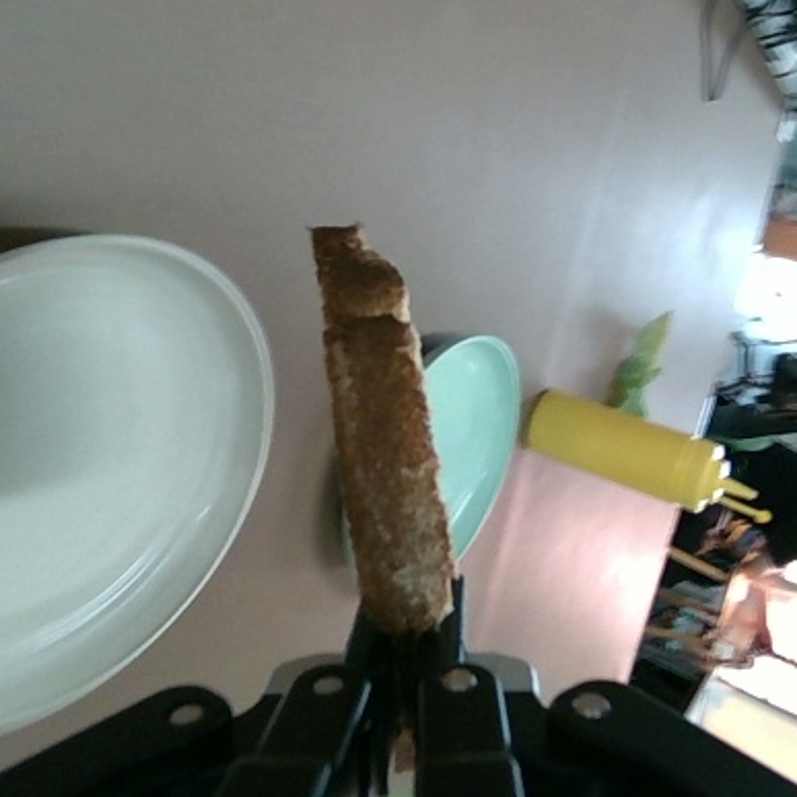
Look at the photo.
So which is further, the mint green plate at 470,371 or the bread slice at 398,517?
the mint green plate
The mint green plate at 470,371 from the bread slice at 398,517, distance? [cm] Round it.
approximately 46 cm
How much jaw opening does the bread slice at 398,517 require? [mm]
approximately 16 mm
